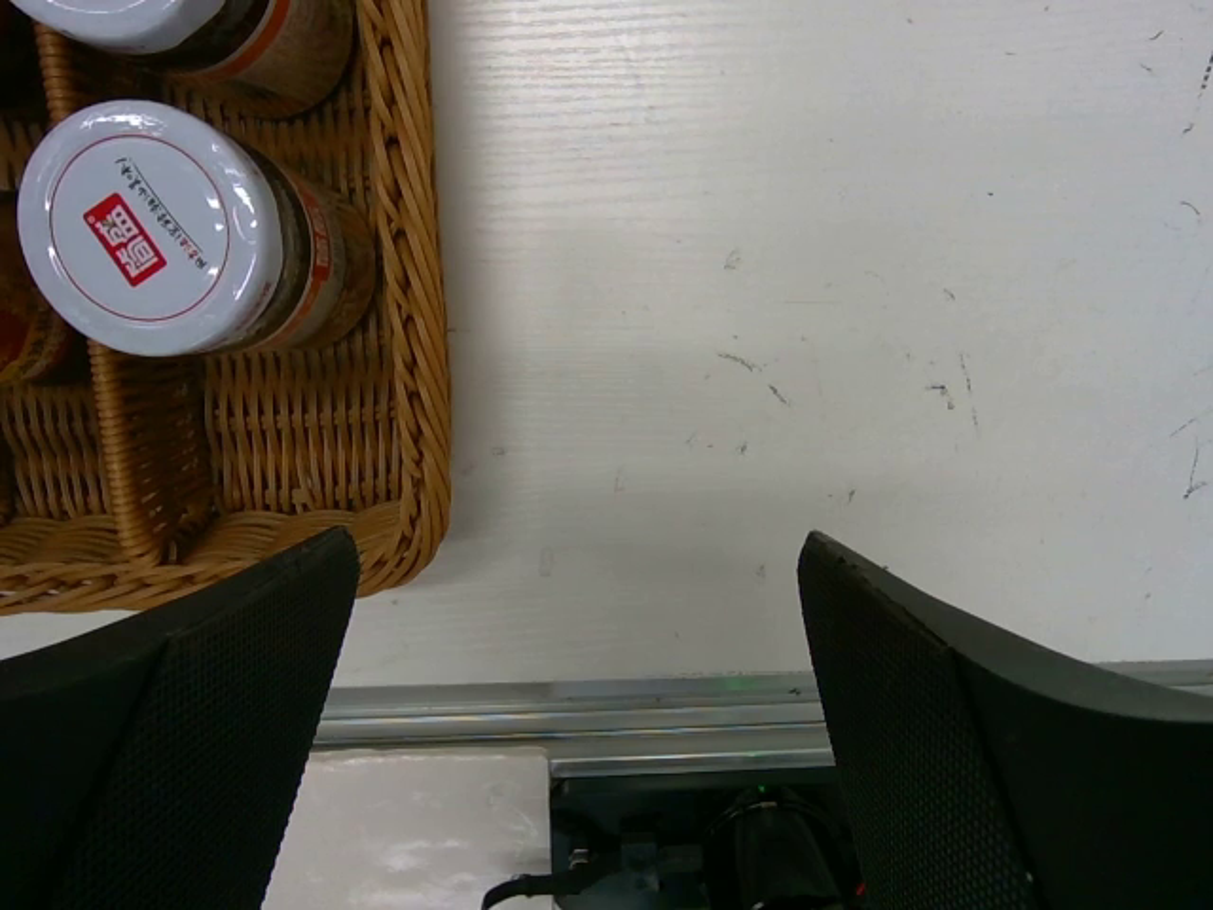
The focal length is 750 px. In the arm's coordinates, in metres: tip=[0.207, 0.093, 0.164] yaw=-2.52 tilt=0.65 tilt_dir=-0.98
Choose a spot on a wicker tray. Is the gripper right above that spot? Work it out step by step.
Wicker tray: at (158, 474)
Where the gripper would land: (585, 417)
Gap right in the picture ≈ -0.149 m
Gap up in the picture ≈ -0.012 m
Picture right, in the arm's axes = (cos(yaw), sin(yaw)) = (cos(-2.52), sin(-2.52)) = (-0.813, -0.582)
Picture up, in the arm's axes = (-sin(yaw), cos(yaw)) = (0.582, -0.813)
Move = gap right · picture right + gap up · picture up = -0.149 · (-0.813, -0.582) + (-0.012) · (0.582, -0.813) = (0.114, 0.096) m
New position = tip + move = (0.207, 0.093) + (0.114, 0.096) = (0.321, 0.189) m
Length of the move = √(0.114² + 0.096²) = 0.149 m
Lined up (within 0.02 m)? 0.149 ≥ 0.02, so no
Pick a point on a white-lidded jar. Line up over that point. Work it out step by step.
White-lidded jar: at (171, 245)
Where the gripper would land: (585, 417)
Gap right in the picture ≈ -0.100 m
Gap up in the picture ≈ 0.061 m
Picture right, in the arm's axes = (cos(yaw), sin(yaw)) = (cos(-2.52), sin(-2.52)) = (-0.813, -0.582)
Picture up, in the arm's axes = (-sin(yaw), cos(yaw)) = (0.582, -0.813)
Move = gap right · picture right + gap up · picture up = -0.100 · (-0.813, -0.582) + 0.061 · (0.582, -0.813) = (0.117, 0.009) m
New position = tip + move = (0.207, 0.093) + (0.117, 0.009) = (0.324, 0.102) m
Length of the move = √(0.117² + 0.009²) = 0.117 m
Lined up to begin with (within 0.02 m)? 0.117 ≥ 0.02, so no
